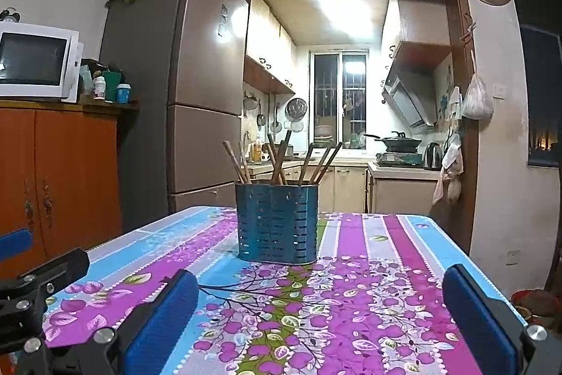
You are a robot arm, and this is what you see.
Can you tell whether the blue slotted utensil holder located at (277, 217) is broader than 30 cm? no
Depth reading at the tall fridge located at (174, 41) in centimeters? 98.1 cm
